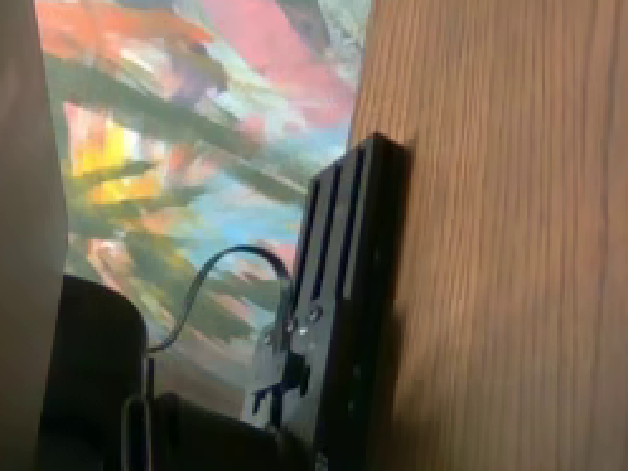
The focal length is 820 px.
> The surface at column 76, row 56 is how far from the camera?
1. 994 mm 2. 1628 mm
1. 994 mm
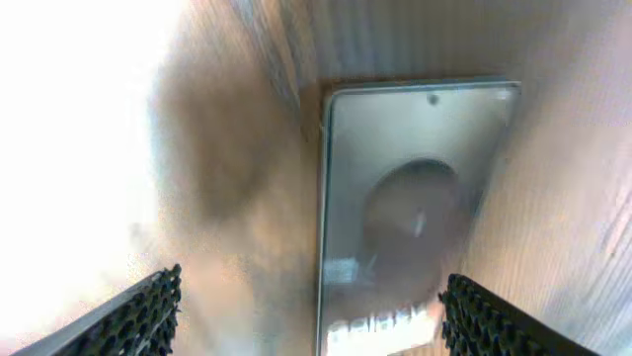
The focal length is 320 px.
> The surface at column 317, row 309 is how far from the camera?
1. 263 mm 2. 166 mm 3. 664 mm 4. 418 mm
2. 166 mm
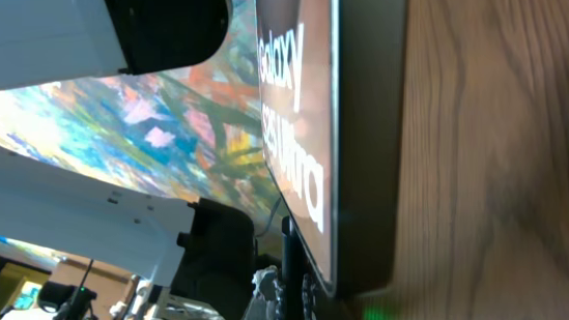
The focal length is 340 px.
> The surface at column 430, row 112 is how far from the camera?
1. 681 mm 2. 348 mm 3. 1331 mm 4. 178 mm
2. 348 mm
